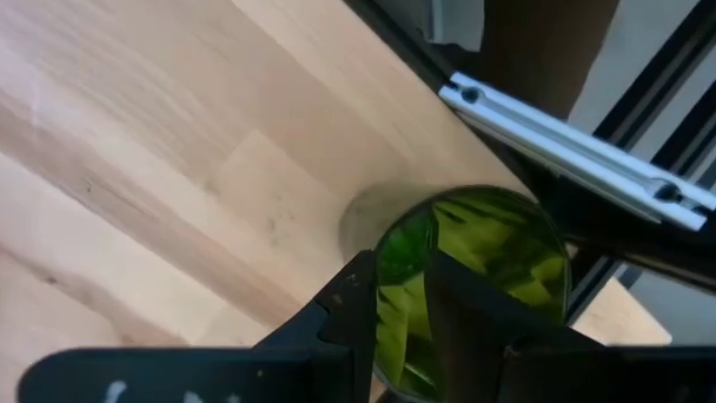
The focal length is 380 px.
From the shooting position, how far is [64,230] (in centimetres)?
20.5

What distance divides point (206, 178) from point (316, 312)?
17.2 cm

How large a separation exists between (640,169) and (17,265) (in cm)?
32.2

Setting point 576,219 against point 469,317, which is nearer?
point 469,317

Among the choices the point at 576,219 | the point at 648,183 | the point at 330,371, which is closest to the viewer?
the point at 330,371

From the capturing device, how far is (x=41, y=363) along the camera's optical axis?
0.04m

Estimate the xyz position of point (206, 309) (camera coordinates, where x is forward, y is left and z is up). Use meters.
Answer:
(0.227, 0.090, -0.064)

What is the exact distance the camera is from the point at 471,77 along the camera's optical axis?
24.5cm

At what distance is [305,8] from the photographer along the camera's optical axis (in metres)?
0.22

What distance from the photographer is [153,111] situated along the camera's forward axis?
207 millimetres

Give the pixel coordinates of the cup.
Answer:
(479, 264)

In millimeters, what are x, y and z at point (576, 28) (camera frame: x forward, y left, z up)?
(257, -150, 118)

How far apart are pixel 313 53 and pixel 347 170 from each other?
7.1 centimetres

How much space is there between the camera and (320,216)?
23.5 cm

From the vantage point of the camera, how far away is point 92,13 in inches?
7.65

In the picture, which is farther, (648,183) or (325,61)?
(325,61)

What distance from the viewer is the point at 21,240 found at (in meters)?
0.20

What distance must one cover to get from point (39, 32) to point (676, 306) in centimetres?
47.7
